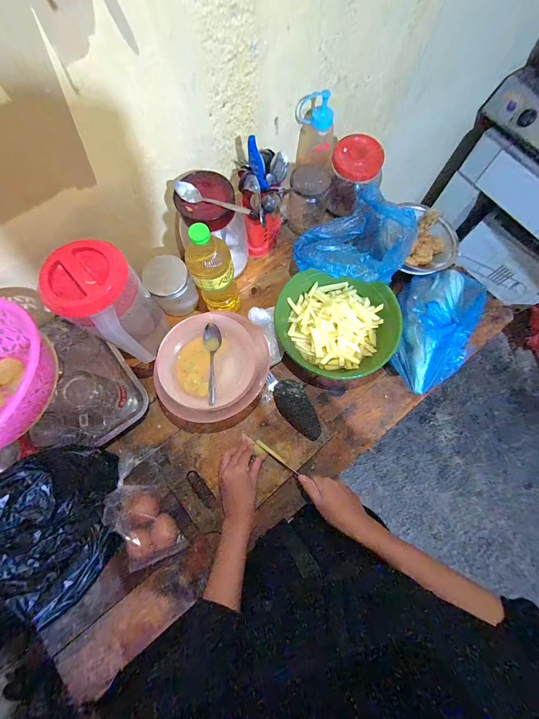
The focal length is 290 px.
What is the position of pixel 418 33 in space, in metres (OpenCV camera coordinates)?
(0.326, -0.713, 0.632)

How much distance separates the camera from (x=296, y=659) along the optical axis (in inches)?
17.95

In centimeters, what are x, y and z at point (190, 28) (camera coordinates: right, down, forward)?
(-10.6, -44.4, 38.7)

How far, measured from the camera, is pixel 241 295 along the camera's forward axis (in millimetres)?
664

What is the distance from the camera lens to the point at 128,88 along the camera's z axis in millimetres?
398

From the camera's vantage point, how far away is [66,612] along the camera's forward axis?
48.6 centimetres

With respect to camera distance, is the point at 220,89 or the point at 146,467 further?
the point at 146,467

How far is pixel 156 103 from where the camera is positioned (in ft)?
1.417

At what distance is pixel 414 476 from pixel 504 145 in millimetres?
1365

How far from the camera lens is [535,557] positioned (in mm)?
1310

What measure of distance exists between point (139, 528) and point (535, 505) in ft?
5.826

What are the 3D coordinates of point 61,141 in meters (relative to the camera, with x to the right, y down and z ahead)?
(-0.289, -0.301, 0.399)

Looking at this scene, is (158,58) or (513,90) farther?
(513,90)

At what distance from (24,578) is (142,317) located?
471 mm

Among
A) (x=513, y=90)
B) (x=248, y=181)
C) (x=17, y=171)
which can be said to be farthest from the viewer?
(x=513, y=90)

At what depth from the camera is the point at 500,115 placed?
1.026 meters

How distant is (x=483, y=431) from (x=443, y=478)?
327 millimetres

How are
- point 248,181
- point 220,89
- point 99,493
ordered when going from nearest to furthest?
1. point 220,89
2. point 99,493
3. point 248,181

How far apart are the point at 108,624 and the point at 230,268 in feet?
2.161

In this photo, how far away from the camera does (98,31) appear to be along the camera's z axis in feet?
1.109

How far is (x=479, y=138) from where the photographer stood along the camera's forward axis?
1.110 meters

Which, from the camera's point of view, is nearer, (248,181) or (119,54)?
(119,54)

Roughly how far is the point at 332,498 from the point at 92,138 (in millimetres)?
657
